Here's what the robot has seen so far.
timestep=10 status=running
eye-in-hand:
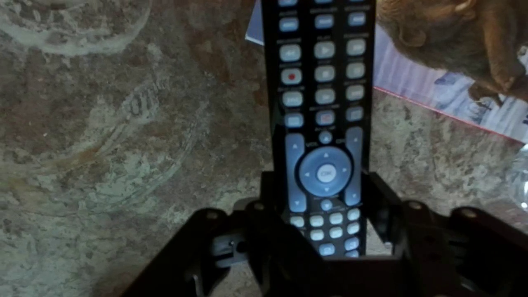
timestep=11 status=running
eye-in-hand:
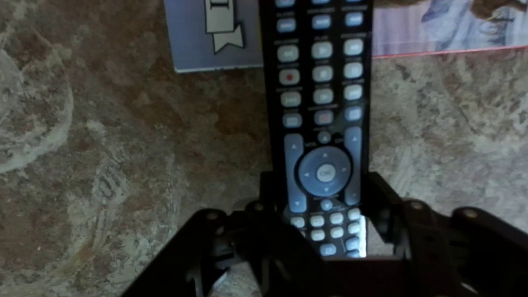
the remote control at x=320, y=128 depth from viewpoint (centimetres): 13.8
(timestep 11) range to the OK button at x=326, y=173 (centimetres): 14.5
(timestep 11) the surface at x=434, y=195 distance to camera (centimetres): 18.4
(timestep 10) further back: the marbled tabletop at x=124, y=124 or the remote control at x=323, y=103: marbled tabletop
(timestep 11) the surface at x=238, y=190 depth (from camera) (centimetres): 18.2
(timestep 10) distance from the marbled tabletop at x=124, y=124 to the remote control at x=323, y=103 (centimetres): 13.6
